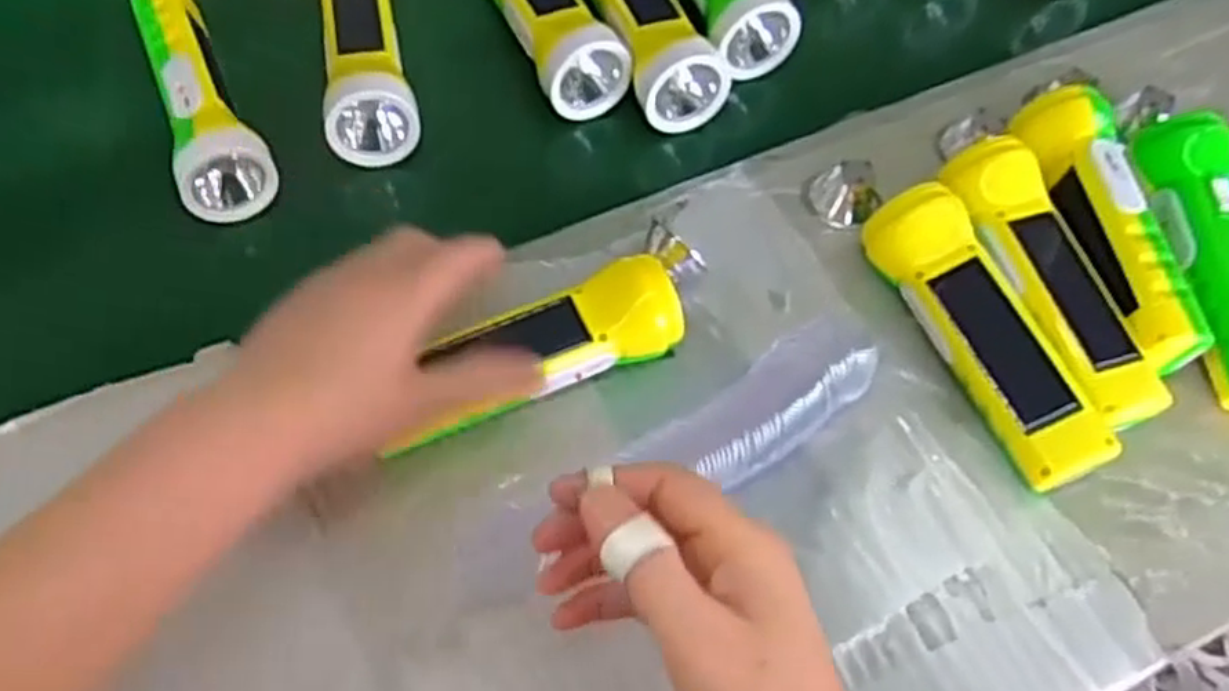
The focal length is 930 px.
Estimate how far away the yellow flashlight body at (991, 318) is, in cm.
46.4
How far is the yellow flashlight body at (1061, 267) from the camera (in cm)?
48.1
